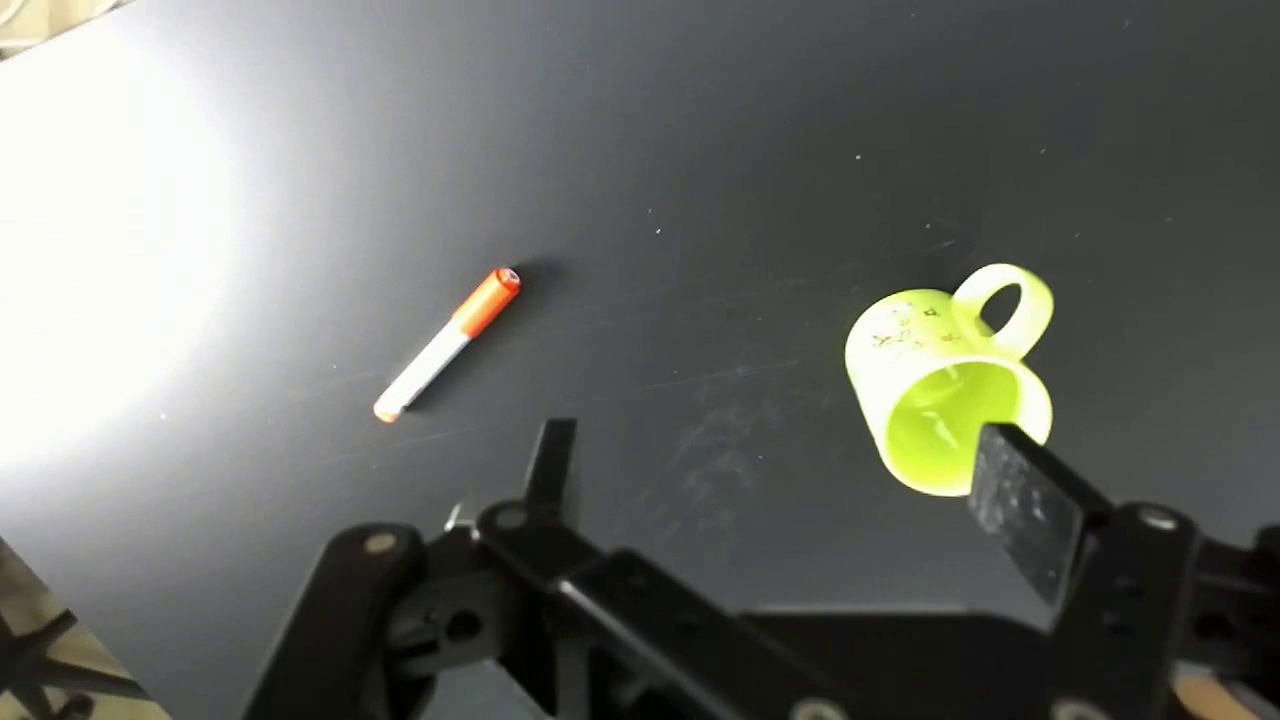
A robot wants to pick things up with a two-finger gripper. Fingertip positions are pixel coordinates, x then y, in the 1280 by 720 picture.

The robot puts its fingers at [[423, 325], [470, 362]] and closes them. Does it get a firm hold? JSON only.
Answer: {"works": true}

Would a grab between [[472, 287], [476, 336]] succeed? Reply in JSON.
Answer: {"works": false, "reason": "too_narrow"}

